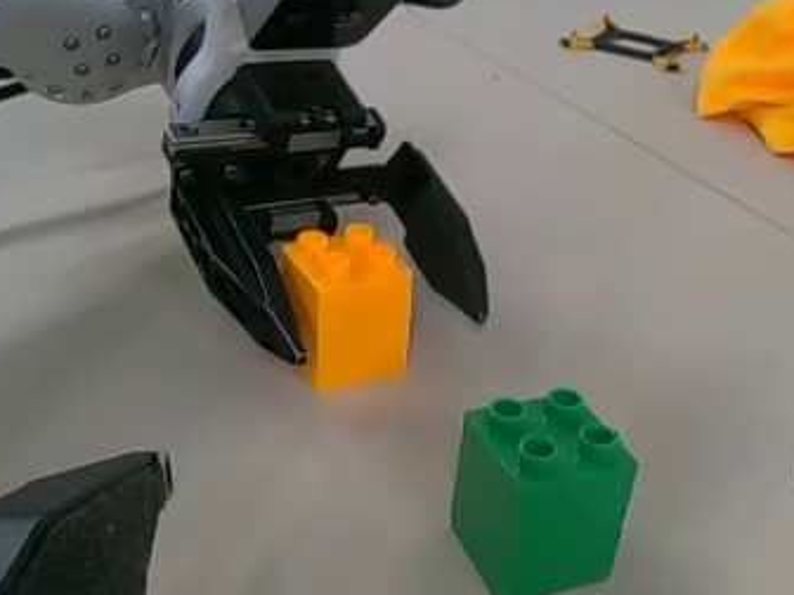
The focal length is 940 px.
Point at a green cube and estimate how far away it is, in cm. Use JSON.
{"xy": [544, 482], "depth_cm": 21.5}
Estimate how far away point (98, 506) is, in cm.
8.3
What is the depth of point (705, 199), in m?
0.468
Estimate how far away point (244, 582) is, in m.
0.228
